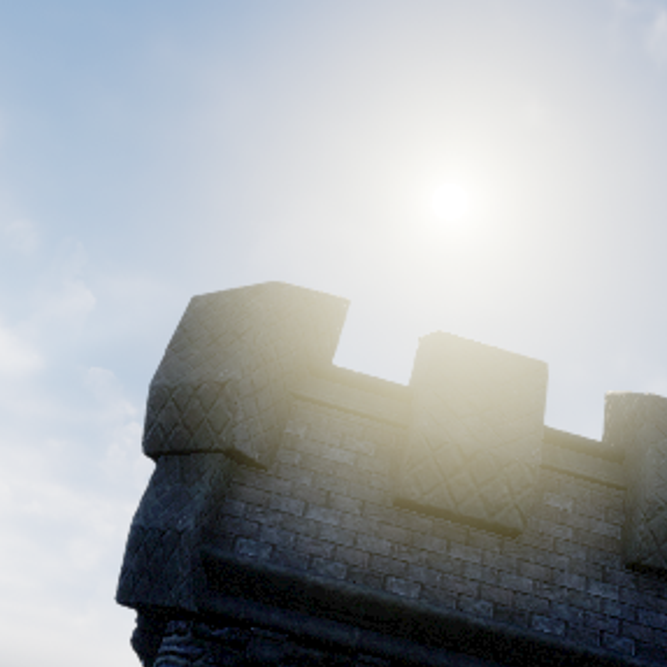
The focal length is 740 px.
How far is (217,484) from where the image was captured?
308 inches

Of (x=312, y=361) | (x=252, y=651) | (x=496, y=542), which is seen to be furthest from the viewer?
(x=312, y=361)

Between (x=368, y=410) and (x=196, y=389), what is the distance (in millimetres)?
1795

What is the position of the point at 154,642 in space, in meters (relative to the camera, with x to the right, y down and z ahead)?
(-1.71, 3.06, 8.61)

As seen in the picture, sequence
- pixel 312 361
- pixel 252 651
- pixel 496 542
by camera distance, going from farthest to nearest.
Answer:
pixel 312 361 > pixel 496 542 > pixel 252 651

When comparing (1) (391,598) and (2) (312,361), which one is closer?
(1) (391,598)

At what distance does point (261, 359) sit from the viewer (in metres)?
8.05

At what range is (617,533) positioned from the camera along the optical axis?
819 cm

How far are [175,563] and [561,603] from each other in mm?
3759

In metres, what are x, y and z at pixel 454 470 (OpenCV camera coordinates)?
(1.27, 1.39, 7.84)

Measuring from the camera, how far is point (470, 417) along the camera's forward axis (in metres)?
7.98

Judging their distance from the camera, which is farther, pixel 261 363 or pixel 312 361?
pixel 312 361

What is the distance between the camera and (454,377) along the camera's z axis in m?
8.15

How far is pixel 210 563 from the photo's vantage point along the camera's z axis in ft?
25.0

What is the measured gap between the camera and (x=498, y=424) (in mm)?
7988

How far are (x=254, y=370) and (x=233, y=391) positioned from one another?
300 mm

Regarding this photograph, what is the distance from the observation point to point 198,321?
877cm

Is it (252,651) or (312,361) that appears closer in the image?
(252,651)

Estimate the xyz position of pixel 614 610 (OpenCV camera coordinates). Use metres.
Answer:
(2.90, 2.81, 7.86)

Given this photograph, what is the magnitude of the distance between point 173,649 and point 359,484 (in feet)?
7.15

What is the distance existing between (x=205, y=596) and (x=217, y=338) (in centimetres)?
244

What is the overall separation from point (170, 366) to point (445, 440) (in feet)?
10.1

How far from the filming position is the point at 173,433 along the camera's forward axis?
827 cm
